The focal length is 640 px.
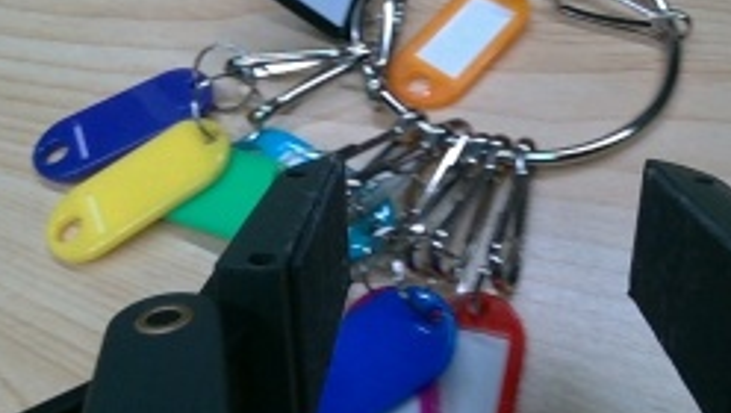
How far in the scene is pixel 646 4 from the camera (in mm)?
174

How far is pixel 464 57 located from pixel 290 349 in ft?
0.377

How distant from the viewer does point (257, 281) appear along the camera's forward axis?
0.072 m

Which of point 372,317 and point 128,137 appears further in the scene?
point 128,137

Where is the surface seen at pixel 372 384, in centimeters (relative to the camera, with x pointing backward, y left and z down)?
(-12.4, -0.2, 3.4)

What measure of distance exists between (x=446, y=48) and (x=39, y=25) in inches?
4.81

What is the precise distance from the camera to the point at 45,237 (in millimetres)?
162

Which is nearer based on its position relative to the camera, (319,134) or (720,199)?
(720,199)

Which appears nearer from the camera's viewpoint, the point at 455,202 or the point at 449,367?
the point at 449,367

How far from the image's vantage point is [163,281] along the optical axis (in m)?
0.152

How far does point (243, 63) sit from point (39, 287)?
0.238 ft

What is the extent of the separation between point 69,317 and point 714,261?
0.436 ft

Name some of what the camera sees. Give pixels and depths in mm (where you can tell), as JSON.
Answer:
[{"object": "red tag", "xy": [476, 402], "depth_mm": 123}, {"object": "orange tag", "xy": [458, 39], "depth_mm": 171}, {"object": "big metal ring", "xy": [520, 39]}, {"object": "yellow tag", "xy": [134, 187], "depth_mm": 159}, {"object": "darker blue tag", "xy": [116, 122], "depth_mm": 173}]

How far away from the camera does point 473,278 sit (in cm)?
13.8

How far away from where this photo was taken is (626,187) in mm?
147

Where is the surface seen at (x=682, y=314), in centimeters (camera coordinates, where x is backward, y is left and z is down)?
(-8.3, -4.3, 1.5)

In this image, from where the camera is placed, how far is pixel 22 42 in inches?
7.77

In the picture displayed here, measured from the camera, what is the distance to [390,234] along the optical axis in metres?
0.143
